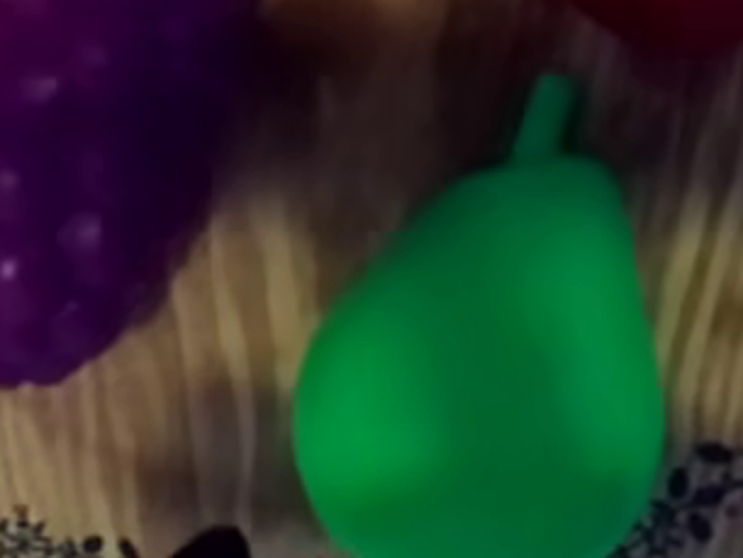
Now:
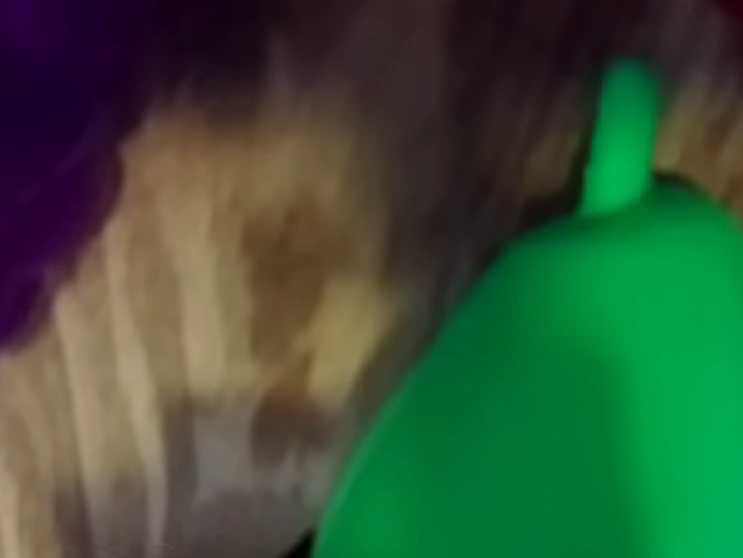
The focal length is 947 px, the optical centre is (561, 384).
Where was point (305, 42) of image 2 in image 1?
[343, 83]
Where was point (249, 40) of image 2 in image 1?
[306, 84]
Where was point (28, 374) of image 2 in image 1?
[148, 344]
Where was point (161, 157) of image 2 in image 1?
[250, 169]
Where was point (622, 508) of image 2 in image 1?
[555, 303]
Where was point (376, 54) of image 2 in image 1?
[389, 86]
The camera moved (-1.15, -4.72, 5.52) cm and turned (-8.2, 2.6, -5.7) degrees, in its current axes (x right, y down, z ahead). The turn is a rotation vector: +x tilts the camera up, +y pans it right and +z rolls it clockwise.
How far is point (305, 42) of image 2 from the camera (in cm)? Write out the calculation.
Match in image 1: (343, 83)
Lens distortion: too large to triangulate
Depth by eye ≈ 11.9 cm
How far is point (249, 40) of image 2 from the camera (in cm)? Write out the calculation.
Match in image 1: (306, 84)
Lens distortion: too large to triangulate
Depth by eye ≈ 11.8 cm
